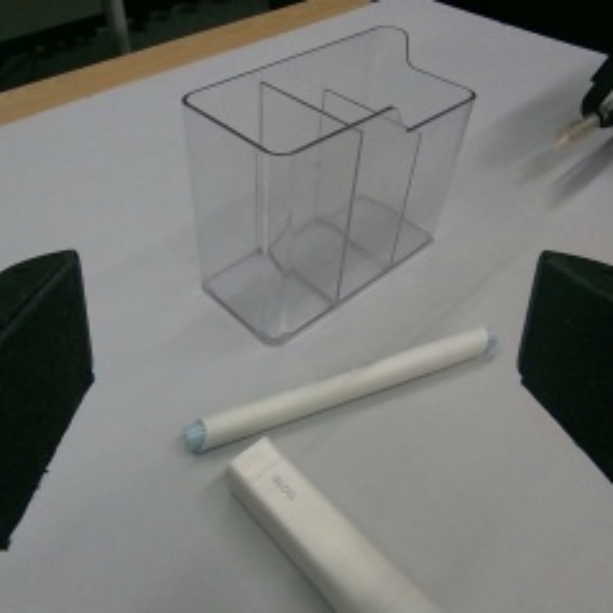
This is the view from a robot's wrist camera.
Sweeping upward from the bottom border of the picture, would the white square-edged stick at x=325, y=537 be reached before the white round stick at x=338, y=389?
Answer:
yes
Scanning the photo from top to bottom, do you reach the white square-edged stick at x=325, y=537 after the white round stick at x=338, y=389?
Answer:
yes
